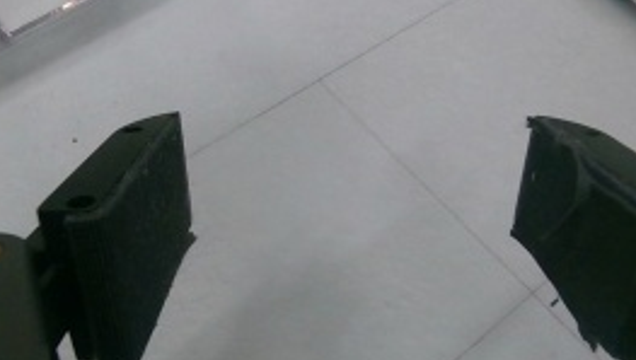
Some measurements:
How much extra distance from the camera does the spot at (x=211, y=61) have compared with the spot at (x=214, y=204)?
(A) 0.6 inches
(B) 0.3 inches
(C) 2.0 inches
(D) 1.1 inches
(D) 1.1 inches
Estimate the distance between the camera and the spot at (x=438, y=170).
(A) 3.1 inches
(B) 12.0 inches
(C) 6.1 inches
(C) 6.1 inches
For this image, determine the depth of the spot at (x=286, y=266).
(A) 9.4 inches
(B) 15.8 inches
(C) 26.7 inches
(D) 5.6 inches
(D) 5.6 inches
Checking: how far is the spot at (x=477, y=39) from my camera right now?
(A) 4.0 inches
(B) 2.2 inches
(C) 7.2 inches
(C) 7.2 inches
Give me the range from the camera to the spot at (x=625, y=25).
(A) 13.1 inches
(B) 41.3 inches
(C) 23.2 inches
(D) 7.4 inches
(D) 7.4 inches
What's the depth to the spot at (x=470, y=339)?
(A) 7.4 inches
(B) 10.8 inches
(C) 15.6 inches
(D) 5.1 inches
(D) 5.1 inches
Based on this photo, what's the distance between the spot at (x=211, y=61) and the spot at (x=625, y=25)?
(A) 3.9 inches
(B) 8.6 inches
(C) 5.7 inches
(C) 5.7 inches
